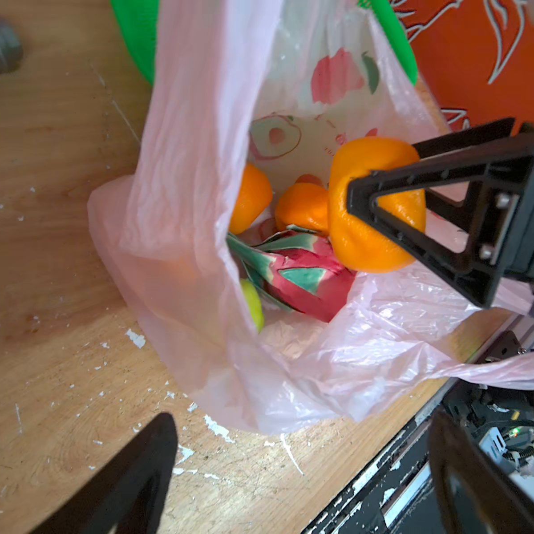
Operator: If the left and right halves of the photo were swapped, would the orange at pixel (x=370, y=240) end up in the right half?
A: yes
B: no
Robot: B: no
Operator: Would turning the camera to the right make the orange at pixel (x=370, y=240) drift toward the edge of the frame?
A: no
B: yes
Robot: A: no
